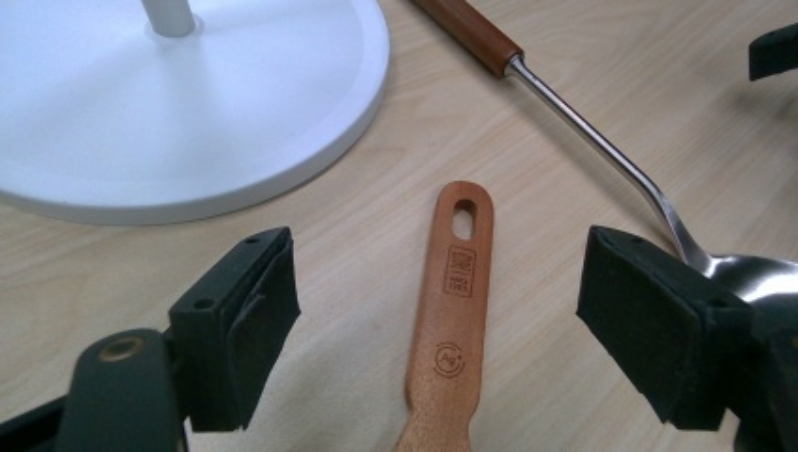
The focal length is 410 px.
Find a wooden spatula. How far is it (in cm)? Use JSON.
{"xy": [450, 319], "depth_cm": 14.6}
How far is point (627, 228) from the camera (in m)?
0.190
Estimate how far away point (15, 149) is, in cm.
15.1
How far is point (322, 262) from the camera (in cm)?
15.9
